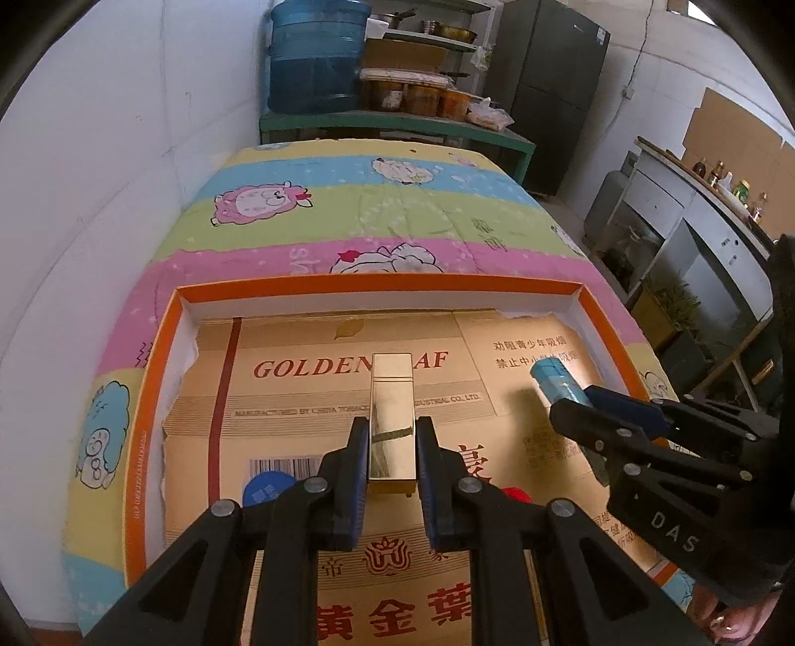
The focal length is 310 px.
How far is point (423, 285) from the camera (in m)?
0.193
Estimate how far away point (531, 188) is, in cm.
176.3
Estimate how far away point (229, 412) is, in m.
0.143
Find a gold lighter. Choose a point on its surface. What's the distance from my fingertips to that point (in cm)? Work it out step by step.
Where the fingertips would meet: pixel (393, 426), depth ≈ 13.1 cm
Gold lighter: pixel (393, 467), depth ≈ 11.0 cm
Forward = object depth - fingertip depth = 11.0 - 13.1 = -2.1 cm
Right of the fingertips ≈ 0.0 cm
Down from the fingertips ≈ 1.1 cm
Total distance = √(forward² + right² + down²) = √((-2.1)² + 0.0² + 1.1²) = 2.4 cm
